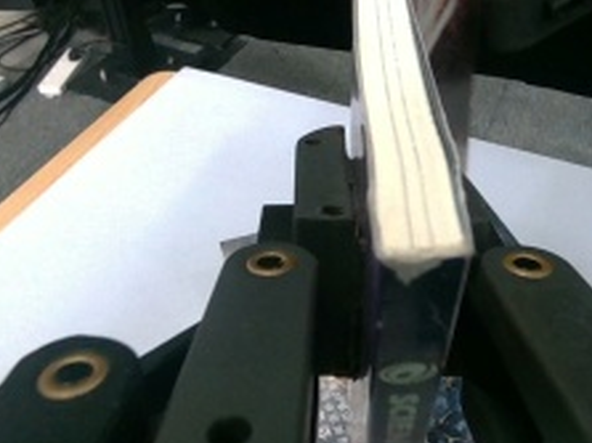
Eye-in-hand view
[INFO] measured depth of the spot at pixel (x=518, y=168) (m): 0.46
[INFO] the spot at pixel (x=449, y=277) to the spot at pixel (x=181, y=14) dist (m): 2.07
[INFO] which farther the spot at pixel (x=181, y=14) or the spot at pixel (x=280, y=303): spot at pixel (x=181, y=14)
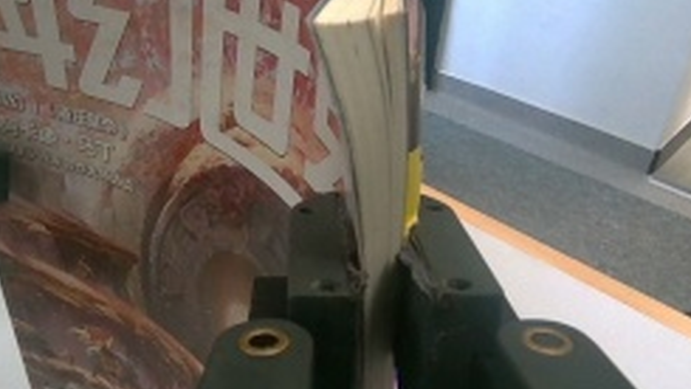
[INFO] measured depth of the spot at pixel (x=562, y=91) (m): 1.86
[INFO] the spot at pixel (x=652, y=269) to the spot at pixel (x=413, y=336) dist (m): 1.55
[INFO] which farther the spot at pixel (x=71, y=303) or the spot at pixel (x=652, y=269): spot at pixel (x=652, y=269)
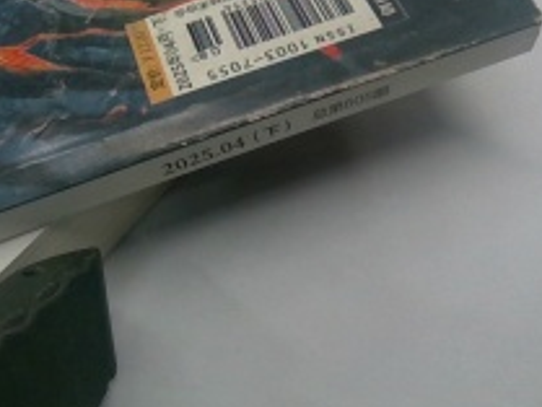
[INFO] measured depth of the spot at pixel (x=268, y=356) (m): 0.10
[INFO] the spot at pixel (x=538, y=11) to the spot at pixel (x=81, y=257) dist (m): 0.08
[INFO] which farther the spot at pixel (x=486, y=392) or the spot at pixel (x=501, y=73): spot at pixel (x=501, y=73)
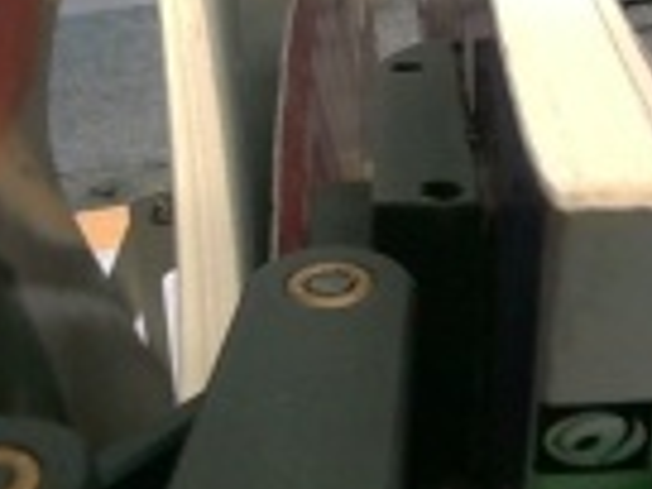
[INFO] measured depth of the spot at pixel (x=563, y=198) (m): 0.06
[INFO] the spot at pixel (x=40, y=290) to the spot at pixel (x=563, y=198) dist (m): 0.19
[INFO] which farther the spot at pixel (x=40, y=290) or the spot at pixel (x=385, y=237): spot at pixel (x=40, y=290)
